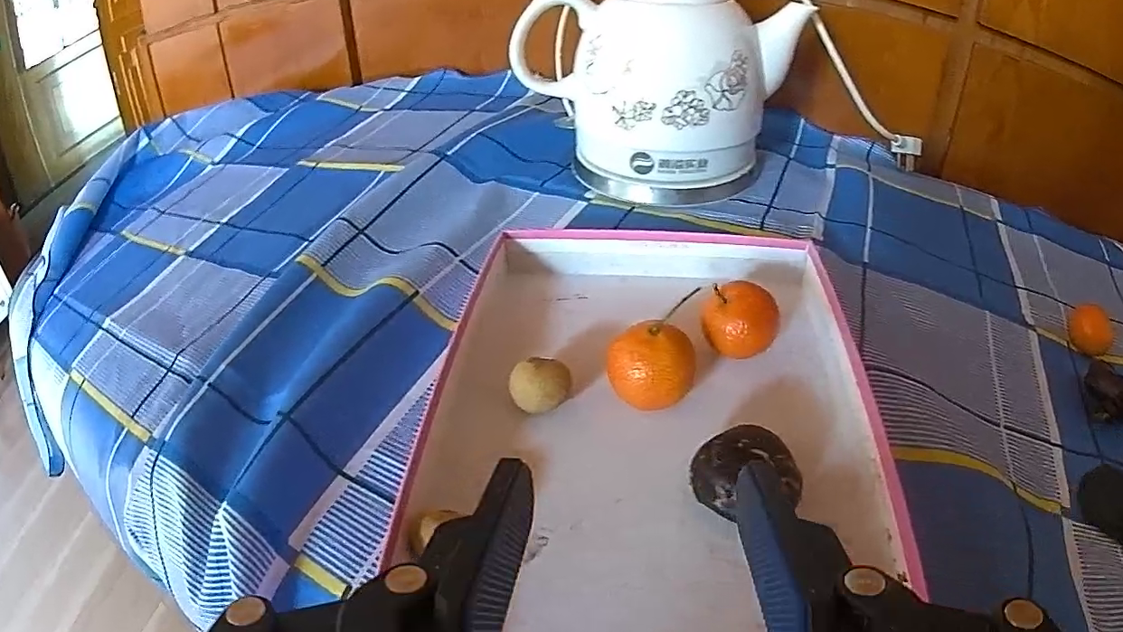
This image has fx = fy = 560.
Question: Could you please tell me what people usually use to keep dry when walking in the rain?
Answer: An umbrella or raincoat

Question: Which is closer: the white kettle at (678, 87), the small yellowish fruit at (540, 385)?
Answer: the small yellowish fruit

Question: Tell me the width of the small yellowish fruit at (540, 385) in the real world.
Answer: 2.9 cm

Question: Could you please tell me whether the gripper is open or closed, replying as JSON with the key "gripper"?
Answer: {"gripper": "open"}

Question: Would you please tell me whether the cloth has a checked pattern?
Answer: Yes, it does.

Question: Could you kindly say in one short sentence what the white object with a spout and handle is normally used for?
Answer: It is normally used for boiling and pouring water.

